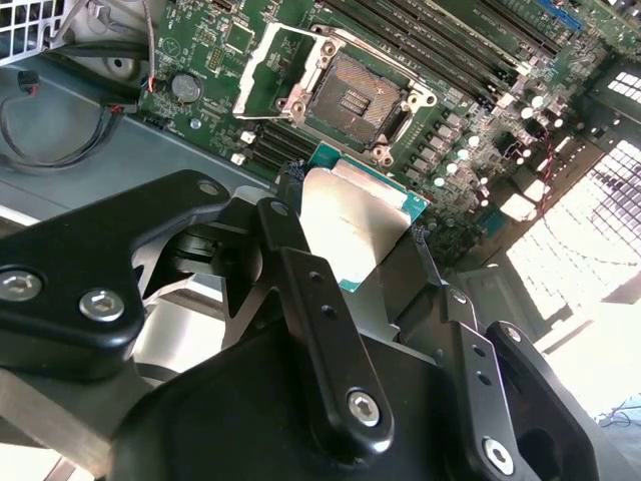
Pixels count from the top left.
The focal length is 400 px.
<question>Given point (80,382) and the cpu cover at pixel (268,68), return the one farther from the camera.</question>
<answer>The cpu cover at pixel (268,68) is more distant.</answer>
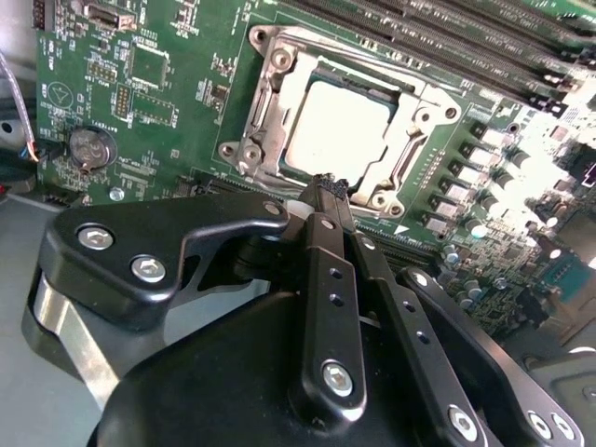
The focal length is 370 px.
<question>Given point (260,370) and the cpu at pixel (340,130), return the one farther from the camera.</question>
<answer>The cpu at pixel (340,130) is more distant.</answer>
